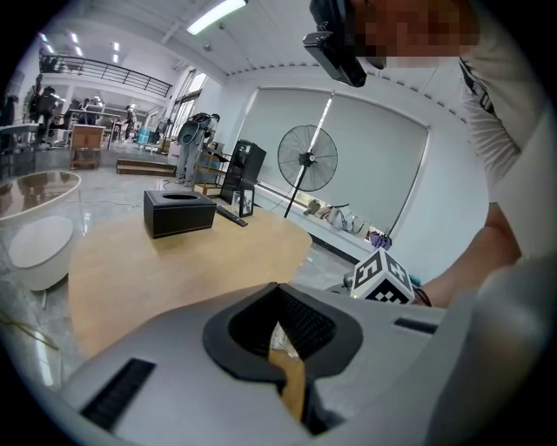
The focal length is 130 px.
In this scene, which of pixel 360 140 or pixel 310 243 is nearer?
pixel 310 243

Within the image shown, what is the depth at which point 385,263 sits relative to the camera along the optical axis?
0.125 meters

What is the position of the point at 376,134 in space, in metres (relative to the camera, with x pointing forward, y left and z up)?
(1.589, -1.599, 1.358)

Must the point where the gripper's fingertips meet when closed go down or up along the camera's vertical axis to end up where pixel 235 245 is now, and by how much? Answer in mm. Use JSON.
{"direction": "down", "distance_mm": 36}

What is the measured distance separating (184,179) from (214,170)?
735 millimetres

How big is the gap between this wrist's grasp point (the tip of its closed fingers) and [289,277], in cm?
27.8

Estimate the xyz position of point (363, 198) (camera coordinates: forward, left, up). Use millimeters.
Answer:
(1843, -1364, 320)

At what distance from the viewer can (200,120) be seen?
1769mm

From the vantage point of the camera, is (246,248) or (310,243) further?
(310,243)

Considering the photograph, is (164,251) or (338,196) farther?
(338,196)

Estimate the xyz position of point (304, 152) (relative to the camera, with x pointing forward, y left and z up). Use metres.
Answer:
(1.504, -0.330, 0.827)

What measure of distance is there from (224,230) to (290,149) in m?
1.402

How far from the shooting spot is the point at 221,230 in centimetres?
45.8

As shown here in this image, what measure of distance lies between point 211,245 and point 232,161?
2.077 meters

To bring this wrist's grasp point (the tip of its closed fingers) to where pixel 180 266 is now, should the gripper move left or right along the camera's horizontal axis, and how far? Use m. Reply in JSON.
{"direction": "left", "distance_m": 0.231}

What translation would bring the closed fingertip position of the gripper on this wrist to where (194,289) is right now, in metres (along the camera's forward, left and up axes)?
(0.107, 0.175, -0.091)

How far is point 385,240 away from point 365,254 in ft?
1.340

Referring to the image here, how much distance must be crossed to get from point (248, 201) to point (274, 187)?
189.7 cm

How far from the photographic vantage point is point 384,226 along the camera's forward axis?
68.31 inches

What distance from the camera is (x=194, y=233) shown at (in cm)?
37.4

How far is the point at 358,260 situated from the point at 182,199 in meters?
2.262

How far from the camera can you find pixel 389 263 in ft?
0.423

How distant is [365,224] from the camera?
1.702 meters

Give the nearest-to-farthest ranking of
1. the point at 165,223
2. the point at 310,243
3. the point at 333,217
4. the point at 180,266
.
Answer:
1. the point at 180,266
2. the point at 165,223
3. the point at 310,243
4. the point at 333,217

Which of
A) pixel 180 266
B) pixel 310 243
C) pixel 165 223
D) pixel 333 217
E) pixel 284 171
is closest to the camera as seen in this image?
pixel 180 266

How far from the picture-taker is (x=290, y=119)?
216.6 cm

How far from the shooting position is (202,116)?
5.782 feet
